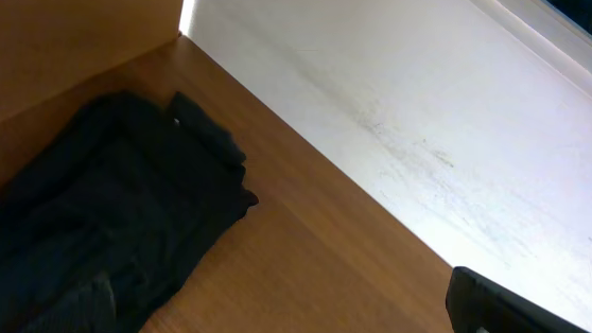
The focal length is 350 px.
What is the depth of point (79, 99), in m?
0.558
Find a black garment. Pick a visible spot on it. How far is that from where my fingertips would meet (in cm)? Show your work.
Where the fingertips would meet: at (279, 287), depth ≈ 9.5 cm
Black garment: at (118, 207), depth ≈ 41.9 cm
Forward = object depth - fingertip depth = 41.9 - 9.5 = 32.4 cm
Right of the fingertips ≈ -19.9 cm
Down from the fingertips ≈ 1.8 cm
Straight-line distance = √(forward² + right² + down²) = √(32.4² + (-19.9)² + 1.8²) = 38.1 cm
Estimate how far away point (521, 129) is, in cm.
45.1
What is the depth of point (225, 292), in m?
0.488
